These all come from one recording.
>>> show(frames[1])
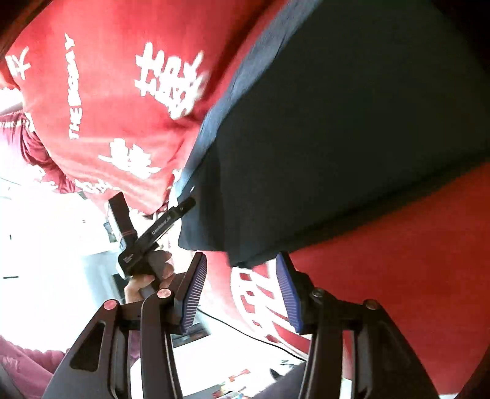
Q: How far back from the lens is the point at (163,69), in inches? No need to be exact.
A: About 9 inches.
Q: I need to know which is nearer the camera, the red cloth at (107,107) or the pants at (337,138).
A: The pants.
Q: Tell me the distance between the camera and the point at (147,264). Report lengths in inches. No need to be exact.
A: About 10 inches.
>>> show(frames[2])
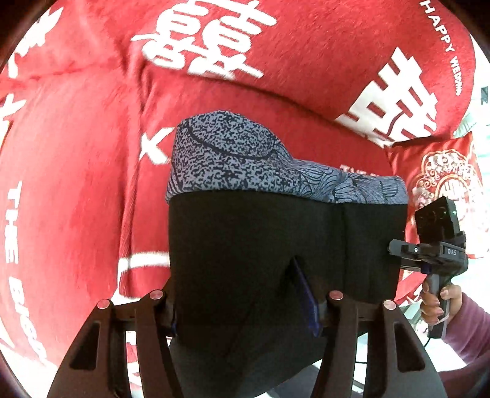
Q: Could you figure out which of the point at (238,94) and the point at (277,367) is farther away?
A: The point at (238,94).
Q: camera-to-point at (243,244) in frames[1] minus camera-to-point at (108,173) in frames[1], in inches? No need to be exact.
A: About -13 inches.
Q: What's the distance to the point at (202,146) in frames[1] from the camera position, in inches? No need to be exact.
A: About 11 inches.
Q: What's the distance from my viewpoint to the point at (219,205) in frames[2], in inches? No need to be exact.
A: About 4 inches.
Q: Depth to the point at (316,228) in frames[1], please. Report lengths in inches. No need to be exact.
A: About 5 inches.
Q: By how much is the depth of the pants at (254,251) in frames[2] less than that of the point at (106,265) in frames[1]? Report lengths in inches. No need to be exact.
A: 93 inches.
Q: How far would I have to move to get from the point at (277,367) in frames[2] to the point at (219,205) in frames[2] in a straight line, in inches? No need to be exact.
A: About 5 inches.
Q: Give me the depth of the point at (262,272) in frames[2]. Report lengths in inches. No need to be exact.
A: About 4 inches.
